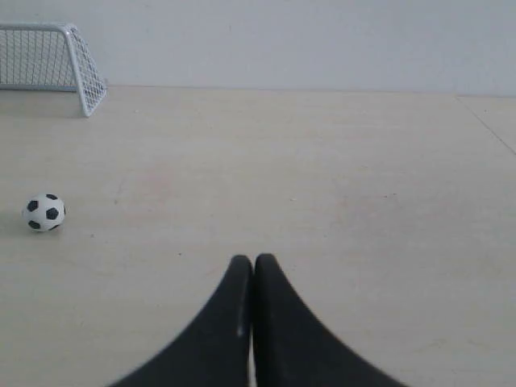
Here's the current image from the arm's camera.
Compared with the jaws, the soccer ball is off to the left.
Only counting the approach direction, the soccer ball is forward of the fingertip plane by 8.9 in.
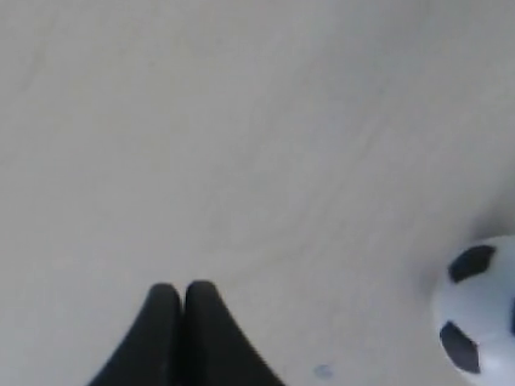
Compared with the jaws, the soccer ball at <511, 321> is off to the right.
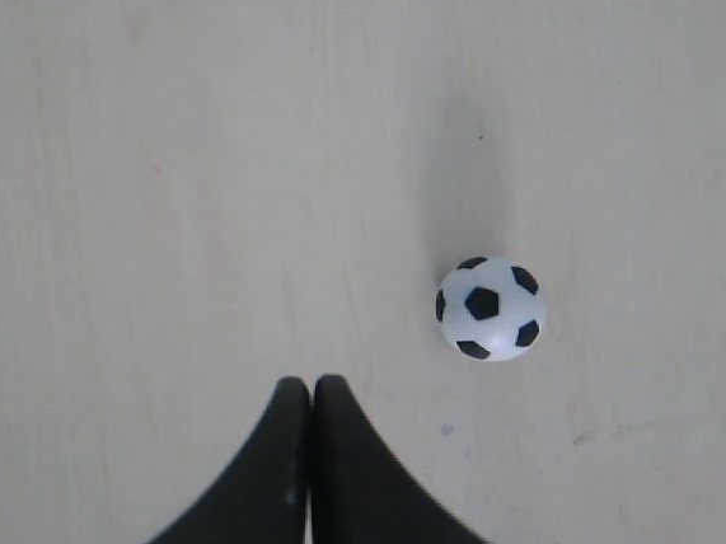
Compared with the jaws, the ball is off to the right.
